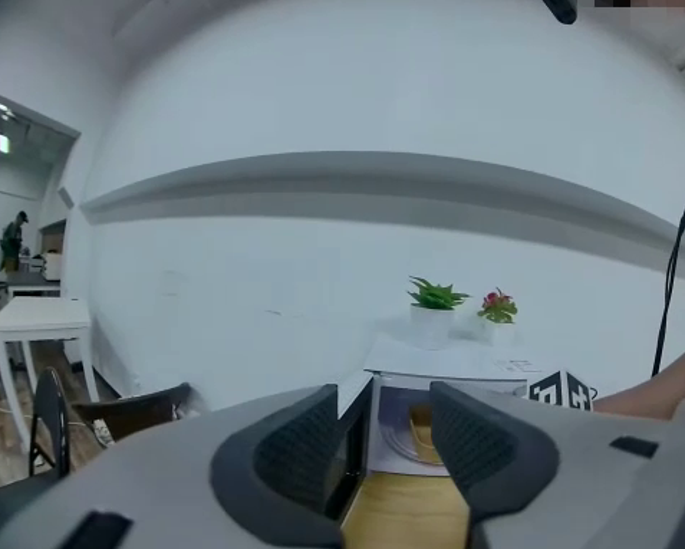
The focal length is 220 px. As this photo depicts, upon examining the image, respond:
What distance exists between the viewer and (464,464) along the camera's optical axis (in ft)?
0.188

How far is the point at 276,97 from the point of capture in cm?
64.1

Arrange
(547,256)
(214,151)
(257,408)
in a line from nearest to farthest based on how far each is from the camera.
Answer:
(257,408)
(547,256)
(214,151)

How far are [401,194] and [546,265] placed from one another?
1.786 ft

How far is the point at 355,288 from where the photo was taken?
69.6 centimetres

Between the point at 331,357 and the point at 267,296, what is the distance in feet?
1.021

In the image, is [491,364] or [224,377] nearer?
[491,364]

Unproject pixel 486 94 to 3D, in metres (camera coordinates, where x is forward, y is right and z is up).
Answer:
(0.435, 0.386, 0.538)

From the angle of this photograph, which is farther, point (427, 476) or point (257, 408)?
point (427, 476)

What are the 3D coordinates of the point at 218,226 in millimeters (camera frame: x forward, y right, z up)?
(875, -521, 200)

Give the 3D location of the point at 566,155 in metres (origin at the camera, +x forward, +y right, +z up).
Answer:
(0.362, 0.603, 0.350)

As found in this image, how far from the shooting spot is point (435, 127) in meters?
0.481

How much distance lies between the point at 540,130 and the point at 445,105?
11.25 inches

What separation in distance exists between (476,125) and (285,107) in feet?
1.948

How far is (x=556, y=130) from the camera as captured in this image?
0.368m

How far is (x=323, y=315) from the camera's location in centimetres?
72.2

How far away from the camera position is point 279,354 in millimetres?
765

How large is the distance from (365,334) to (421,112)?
68.4cm

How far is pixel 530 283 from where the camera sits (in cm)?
53.1

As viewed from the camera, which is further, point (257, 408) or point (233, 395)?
point (233, 395)

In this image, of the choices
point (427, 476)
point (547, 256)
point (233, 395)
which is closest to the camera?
point (427, 476)

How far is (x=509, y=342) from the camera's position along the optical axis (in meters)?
0.445

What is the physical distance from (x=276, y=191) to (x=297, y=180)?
3.70 inches
